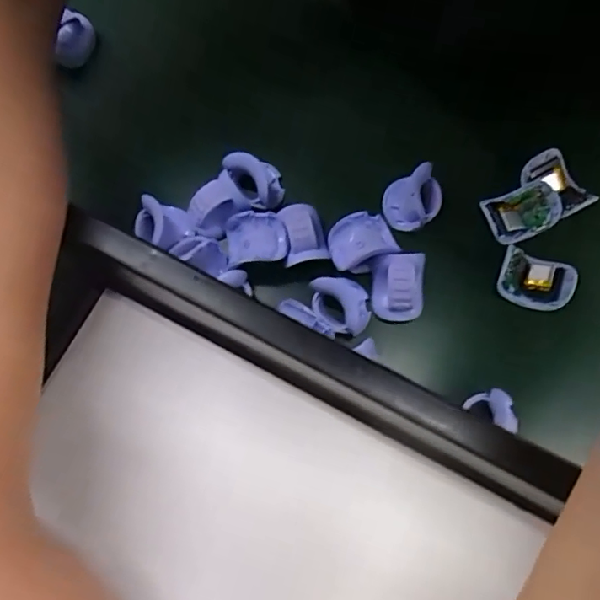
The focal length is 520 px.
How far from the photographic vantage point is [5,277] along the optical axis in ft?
0.669

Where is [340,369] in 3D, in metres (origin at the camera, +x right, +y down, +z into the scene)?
(0.018, 0.031, 0.230)

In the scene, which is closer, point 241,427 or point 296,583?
point 296,583

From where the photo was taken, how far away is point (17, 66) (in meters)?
0.217

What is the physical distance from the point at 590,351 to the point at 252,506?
0.255m

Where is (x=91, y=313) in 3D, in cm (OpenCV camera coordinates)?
(-12.1, 0.8, 30.2)

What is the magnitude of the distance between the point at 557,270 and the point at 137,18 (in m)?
0.351

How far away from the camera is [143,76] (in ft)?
1.355

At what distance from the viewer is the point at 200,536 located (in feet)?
0.876

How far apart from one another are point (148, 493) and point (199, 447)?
3.4cm

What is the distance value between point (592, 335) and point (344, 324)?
0.638 ft

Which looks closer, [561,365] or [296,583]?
[296,583]

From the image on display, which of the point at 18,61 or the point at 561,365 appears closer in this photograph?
the point at 18,61

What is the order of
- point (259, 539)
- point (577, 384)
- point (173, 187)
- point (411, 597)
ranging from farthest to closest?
point (173, 187)
point (577, 384)
point (259, 539)
point (411, 597)

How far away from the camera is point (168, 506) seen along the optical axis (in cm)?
27.1

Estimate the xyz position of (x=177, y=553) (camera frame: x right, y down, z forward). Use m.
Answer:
(-0.062, 0.128, 0.262)

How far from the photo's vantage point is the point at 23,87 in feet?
0.720

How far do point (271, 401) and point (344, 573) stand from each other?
0.307 feet

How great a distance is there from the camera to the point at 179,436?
0.286m

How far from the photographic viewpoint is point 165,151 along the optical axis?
43.5cm

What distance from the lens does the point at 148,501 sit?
0.885ft

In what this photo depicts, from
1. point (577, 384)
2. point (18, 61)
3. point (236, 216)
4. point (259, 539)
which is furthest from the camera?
point (577, 384)

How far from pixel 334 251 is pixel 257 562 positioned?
0.559ft
